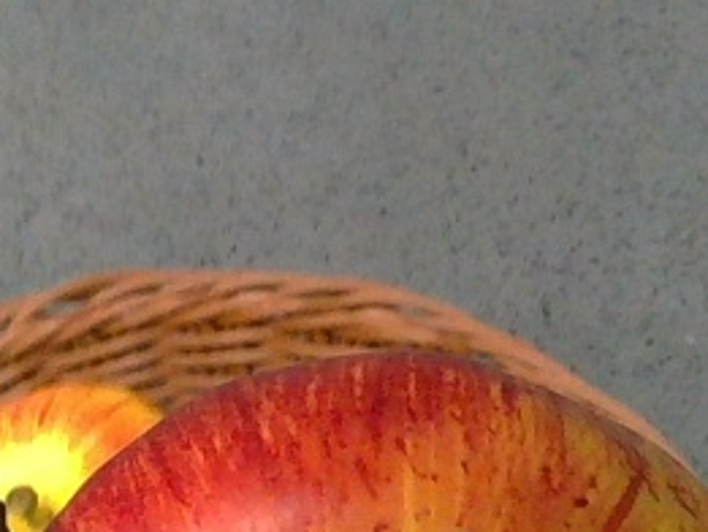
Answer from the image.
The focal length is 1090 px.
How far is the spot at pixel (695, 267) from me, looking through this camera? About 32.4 cm
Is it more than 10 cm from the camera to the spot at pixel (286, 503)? No
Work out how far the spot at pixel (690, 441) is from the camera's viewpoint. About 28.8 cm
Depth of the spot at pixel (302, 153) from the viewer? About 37.0 cm
